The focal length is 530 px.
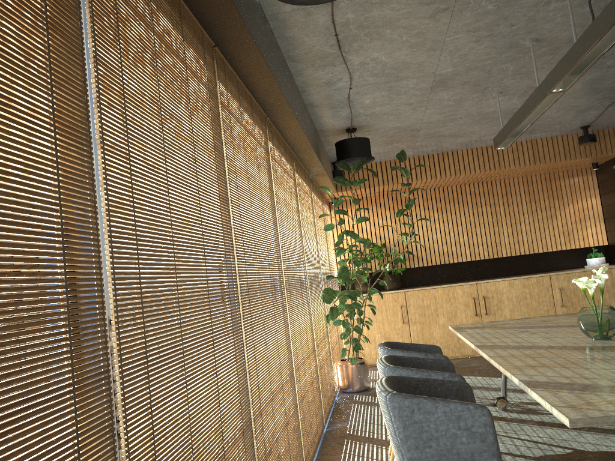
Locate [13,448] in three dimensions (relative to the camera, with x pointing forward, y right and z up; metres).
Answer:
(1.11, -0.61, -0.46)

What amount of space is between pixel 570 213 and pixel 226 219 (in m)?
8.52

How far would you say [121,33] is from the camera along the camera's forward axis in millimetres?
1907

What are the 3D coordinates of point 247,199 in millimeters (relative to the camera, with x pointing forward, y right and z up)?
(3519, -399, 204)

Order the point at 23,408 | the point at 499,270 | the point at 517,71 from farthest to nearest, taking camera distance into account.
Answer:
the point at 499,270 > the point at 517,71 > the point at 23,408

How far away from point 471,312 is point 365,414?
3.73 m

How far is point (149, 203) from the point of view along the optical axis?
1.95 metres

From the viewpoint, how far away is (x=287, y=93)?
4330 mm

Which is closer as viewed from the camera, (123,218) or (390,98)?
(123,218)

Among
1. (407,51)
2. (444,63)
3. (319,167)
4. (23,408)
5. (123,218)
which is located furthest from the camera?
(319,167)

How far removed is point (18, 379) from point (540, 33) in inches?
187

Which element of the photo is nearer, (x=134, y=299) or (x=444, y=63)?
(x=134, y=299)

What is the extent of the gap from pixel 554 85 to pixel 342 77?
73.5 inches

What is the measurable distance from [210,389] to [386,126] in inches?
205

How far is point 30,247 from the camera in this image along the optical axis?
1.25m

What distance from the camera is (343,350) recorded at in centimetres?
772

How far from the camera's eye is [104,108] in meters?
1.70

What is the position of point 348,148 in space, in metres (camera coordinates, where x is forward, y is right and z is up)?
(6.65, 0.51, 1.02)

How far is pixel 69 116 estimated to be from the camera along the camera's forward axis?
1493 mm

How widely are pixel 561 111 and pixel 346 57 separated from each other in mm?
4081

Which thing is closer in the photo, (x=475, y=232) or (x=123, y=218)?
(x=123, y=218)

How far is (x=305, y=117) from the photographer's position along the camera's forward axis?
18.2ft

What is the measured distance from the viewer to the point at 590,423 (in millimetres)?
2218
